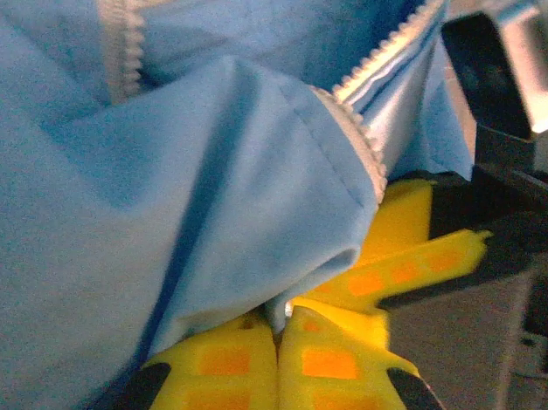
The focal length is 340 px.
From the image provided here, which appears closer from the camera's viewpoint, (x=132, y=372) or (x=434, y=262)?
(x=132, y=372)

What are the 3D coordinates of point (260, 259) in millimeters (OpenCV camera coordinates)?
(-3, 13, 78)

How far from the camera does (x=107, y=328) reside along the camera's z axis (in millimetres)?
65

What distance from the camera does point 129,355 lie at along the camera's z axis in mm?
70

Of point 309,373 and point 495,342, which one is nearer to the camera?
point 309,373

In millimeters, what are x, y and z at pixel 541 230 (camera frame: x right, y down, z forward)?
(76, 7, 96)

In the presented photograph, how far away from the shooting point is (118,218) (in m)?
0.063

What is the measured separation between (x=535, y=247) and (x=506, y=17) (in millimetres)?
60

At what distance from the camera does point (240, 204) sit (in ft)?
0.251

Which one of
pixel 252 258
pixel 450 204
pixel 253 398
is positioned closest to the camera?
pixel 253 398

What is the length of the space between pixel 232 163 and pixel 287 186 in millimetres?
15

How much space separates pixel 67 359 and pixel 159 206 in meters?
0.033

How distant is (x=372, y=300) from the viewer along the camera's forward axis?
0.319 ft

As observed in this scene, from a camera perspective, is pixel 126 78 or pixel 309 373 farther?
pixel 126 78

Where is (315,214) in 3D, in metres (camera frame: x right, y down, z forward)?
(0.010, 0.002, 0.085)

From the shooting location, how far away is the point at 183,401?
5.6cm

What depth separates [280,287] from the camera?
3.16 inches

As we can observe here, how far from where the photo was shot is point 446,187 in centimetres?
14.0

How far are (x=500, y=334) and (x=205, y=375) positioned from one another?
0.255 feet

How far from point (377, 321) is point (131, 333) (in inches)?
2.42

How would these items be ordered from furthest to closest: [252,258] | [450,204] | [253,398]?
1. [450,204]
2. [252,258]
3. [253,398]

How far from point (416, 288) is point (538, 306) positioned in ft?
0.120

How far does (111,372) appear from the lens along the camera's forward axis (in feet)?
0.225
